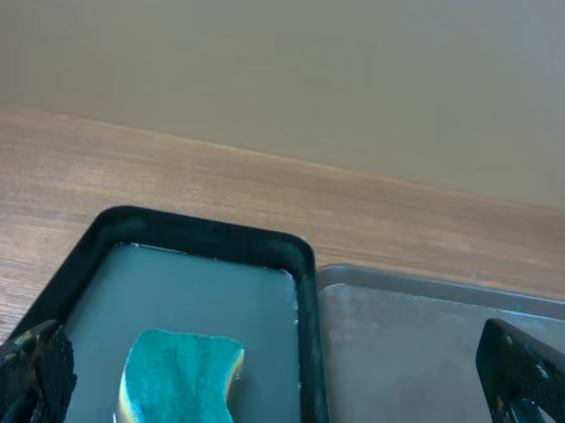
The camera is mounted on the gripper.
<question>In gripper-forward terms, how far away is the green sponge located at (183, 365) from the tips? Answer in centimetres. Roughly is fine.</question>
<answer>10 centimetres in the pointing direction.</answer>
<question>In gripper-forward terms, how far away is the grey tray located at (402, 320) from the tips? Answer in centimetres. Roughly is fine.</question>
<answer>20 centimetres in the pointing direction.</answer>
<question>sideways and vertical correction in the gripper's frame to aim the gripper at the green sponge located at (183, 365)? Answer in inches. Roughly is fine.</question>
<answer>Move 2 inches to the left and 5 inches down.</answer>
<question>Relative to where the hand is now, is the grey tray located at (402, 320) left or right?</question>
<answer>I'd say right.</answer>
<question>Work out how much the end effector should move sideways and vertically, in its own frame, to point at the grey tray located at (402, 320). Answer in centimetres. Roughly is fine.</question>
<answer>To line the gripper up with the grey tray located at (402, 320) in its own frame, it should move 11 centimetres to the right and 18 centimetres down.</answer>
